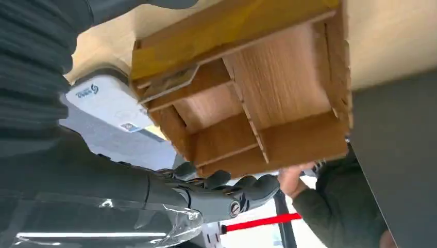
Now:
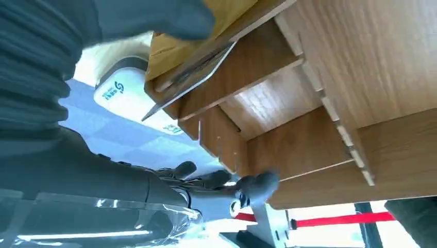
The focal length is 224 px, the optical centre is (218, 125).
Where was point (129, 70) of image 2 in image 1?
[105, 76]
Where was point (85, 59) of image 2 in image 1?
hidden
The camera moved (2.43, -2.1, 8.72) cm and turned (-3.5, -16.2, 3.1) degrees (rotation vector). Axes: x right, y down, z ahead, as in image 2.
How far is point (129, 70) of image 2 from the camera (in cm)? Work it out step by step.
Match in image 1: (105, 76)
Lens distortion: small
With the camera's turn undone = (105, 76) rotated by (3.5, 16.2, -3.1) degrees = (173, 71)
Disparity in x = 173 - 129 = 44 px
Pixels from centre = 173 - 218 = -45 px
Depth = (focal length * move right - pixels from centre * move ahead) / disparity = (224 * 2.43 - (-45) * 8.72) / 44 = (544.32 - (-392.4)) / 44 = 936.72 / 44 = 21.3 cm
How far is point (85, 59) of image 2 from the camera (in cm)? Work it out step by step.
Match in image 1: hidden, so can't triangulate
Depth ≈ 22.3 cm
